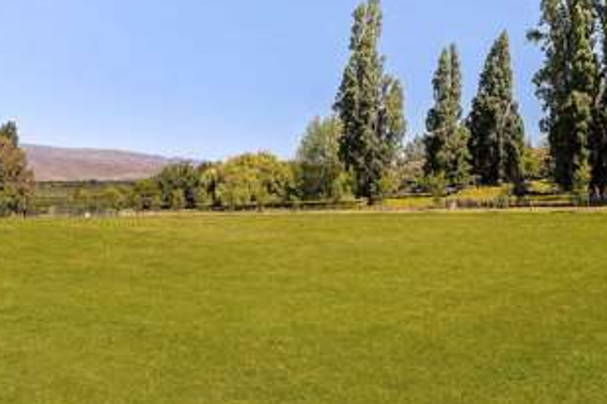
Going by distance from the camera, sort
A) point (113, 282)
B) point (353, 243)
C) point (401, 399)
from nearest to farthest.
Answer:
point (401, 399)
point (113, 282)
point (353, 243)

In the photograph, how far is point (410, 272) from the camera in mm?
19085

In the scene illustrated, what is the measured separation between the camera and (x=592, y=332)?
37.5 ft

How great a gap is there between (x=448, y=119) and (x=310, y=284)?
6515 centimetres

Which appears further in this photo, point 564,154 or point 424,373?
point 564,154

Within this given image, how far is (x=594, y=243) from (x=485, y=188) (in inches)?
2226

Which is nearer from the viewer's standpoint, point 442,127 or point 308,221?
point 308,221

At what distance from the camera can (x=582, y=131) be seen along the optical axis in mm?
54923

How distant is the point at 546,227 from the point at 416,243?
801 cm

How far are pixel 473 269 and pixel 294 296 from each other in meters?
5.60

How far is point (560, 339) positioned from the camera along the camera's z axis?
435 inches

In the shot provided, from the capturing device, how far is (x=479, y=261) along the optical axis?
20818mm

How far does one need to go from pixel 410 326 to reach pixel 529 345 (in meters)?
2.24

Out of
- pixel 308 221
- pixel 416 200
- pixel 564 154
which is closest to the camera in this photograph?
pixel 308 221

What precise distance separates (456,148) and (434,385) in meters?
71.9

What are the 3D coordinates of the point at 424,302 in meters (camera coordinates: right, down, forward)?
(2.35, 1.95, 14.64)

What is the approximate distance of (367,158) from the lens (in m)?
75.0

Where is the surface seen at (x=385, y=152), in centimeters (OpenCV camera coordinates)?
(863, -522, 7920)

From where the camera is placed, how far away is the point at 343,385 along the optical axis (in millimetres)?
9265

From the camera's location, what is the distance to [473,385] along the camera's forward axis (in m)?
9.02

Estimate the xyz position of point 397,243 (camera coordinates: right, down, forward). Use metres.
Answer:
(3.42, 1.51, 27.51)

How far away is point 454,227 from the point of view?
34.6 m

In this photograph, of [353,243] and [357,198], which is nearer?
[353,243]
